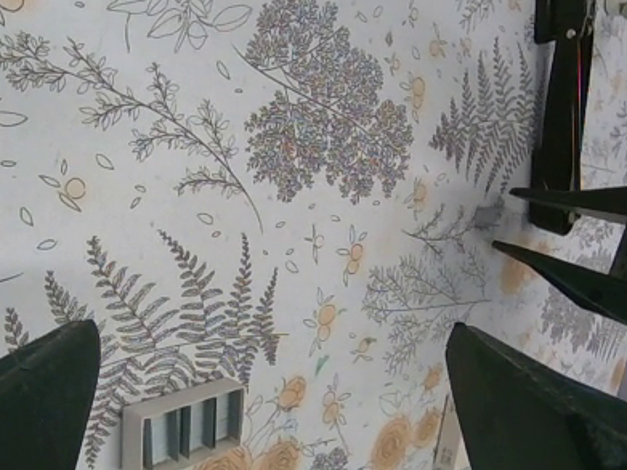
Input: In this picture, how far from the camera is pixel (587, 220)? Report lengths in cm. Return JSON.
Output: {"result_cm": 57.4}
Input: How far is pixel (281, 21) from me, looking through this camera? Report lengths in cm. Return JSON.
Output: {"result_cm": 26.7}
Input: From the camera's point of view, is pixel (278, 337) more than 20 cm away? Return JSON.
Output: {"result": true}
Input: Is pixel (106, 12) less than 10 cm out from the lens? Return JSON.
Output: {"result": false}
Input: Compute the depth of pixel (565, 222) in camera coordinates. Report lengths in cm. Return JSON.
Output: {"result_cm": 47.0}
